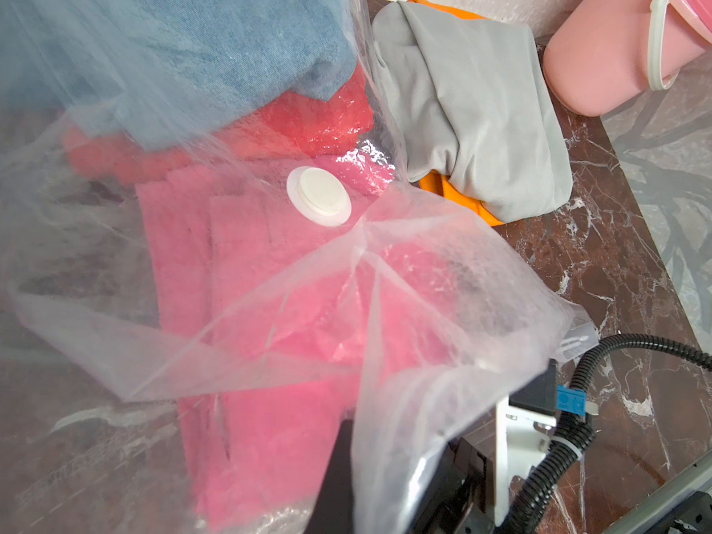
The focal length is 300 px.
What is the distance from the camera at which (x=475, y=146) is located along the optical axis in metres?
0.324

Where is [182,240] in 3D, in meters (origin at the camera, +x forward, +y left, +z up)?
(0.237, 0.138, 0.020)

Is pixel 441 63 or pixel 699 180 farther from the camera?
pixel 699 180

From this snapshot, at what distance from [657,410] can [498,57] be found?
50.0 centimetres

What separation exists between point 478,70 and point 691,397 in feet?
1.827

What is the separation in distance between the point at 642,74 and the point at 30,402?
2.632 feet

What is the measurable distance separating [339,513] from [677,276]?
0.778m

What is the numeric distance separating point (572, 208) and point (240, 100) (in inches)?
20.07

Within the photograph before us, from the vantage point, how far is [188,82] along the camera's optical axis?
220 mm

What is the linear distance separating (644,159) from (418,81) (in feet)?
1.848

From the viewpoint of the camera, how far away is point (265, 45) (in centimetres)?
22.6

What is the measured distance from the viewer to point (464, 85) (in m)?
0.331

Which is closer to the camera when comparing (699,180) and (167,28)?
(167,28)

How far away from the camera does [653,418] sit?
41.3 cm

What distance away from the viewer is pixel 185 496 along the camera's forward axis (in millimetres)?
215

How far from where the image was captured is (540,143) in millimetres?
374

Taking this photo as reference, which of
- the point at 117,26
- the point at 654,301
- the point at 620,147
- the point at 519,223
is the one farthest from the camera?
the point at 620,147

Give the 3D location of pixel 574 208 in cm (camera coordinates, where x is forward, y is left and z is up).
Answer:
(48.7, -35.7, 9.0)

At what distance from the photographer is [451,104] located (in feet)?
1.065

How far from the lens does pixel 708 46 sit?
411 millimetres

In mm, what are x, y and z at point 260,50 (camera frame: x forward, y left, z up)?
(226, 72, 154)

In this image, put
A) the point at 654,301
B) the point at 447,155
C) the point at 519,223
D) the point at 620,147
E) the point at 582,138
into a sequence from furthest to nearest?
the point at 620,147
the point at 582,138
the point at 654,301
the point at 519,223
the point at 447,155

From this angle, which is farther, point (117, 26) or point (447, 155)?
point (447, 155)
